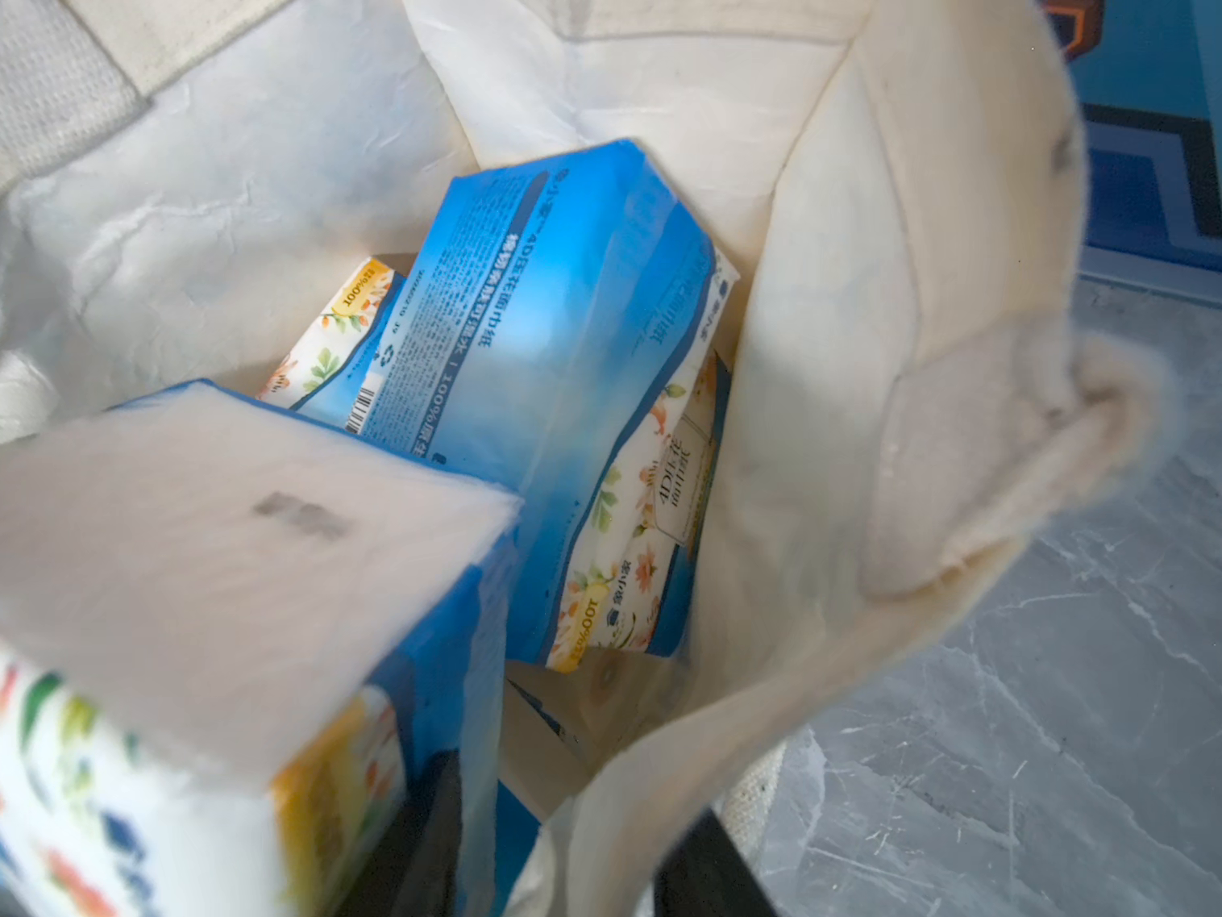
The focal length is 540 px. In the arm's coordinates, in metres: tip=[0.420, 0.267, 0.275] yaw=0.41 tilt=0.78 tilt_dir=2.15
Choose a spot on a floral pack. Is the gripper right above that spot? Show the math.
Floral pack: at (132, 670)
Going straight down, the gripper lands at: (624, 694)
Gap right in the image ≈ -0.049 m
Gap up in the image ≈ 0.017 m
Image right, in the arm's axes = (cos(yaw), sin(yaw)) = (cos(0.41), sin(0.41)) = (0.917, 0.399)
Image up, in the arm's axes = (-sin(yaw), cos(yaw)) = (-0.399, 0.917)
Move = gap right × image right + gap up × image up = -0.049 × (0.917, 0.399) + 0.017 × (-0.399, 0.917) = (-0.052, -0.004) m
Target = tip + move = (0.420, 0.267) + (-0.052, -0.004) = (0.368, 0.263) m
Distance to move = √((-0.052)² + (-0.004)²) = 0.052 m
Lined up (within 0.02 m)? 0.052 ≥ 0.02, so no
